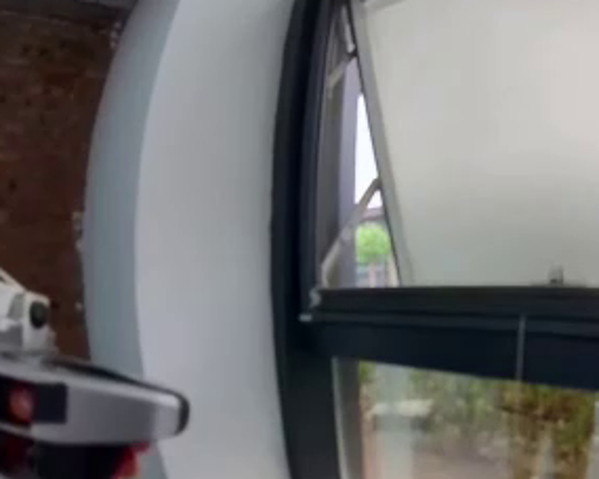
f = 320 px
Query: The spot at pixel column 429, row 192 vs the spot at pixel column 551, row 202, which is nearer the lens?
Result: The spot at pixel column 551, row 202 is closer to the camera.
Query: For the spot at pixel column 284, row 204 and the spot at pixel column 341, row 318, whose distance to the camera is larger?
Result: The spot at pixel column 284, row 204 is further.
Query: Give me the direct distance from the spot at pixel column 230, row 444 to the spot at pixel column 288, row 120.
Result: I get 25 in.
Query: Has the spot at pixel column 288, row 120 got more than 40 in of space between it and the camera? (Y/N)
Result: N
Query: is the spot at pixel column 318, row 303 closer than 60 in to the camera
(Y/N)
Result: Y
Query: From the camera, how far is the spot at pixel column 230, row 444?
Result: It's 21 in away.
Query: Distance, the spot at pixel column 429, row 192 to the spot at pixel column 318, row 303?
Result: Around 15 in, point to point.
